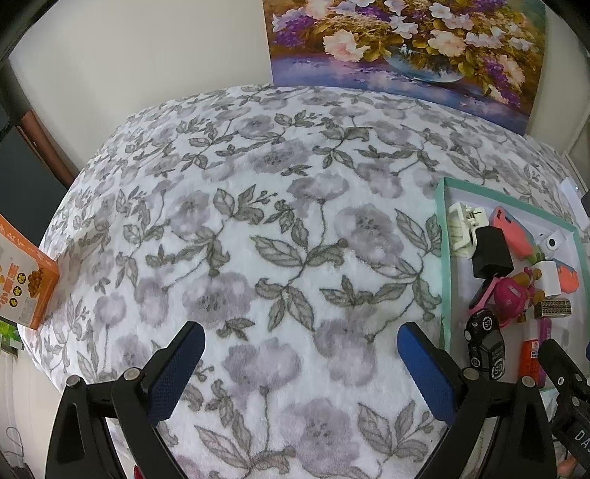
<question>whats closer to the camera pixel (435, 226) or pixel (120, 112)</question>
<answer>pixel (435, 226)</answer>
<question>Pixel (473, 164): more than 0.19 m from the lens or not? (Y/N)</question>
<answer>Y</answer>
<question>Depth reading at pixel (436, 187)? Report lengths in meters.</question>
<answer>0.25 m</answer>
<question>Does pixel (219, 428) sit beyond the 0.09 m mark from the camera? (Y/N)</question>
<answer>Y</answer>
